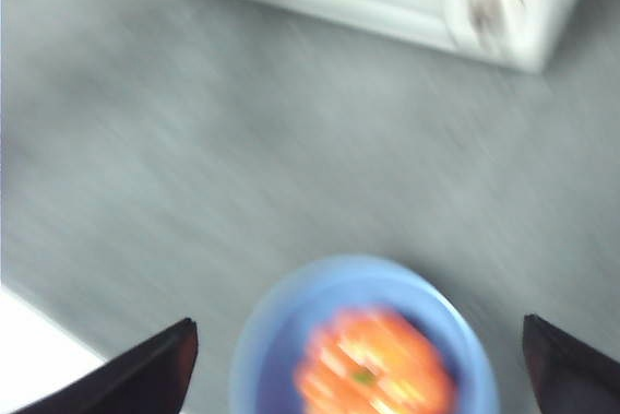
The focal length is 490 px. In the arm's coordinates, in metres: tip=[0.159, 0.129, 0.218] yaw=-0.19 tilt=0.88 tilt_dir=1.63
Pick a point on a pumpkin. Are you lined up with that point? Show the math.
Pumpkin: pixel (373, 386)
Where the gripper would land if it went straight down: (445, 407)
Gap right in the image: about -0.036 m
Gap up in the image: about 0.010 m
Image right, in the arm's axes = (cos(yaw), sin(yaw)) = (cos(-0.19), sin(-0.19)) = (0.982, -0.189)
Image up, in the arm's axes = (-sin(yaw), cos(yaw)) = (0.189, 0.982)
Move = gap right * image right + gap up * image up = -0.036 * (0.982, -0.189) + 0.010 * (0.189, 0.982) = (-0.033, 0.017) m
New position = tip + move = (0.159, 0.129) + (-0.033, 0.017) = (0.126, 0.146) m
Length of the move = sqrt((-0.033)^2 + 0.017^2) = 0.037 m
Lined up (within 0.02 m)? 0.037 >= 0.02, so no
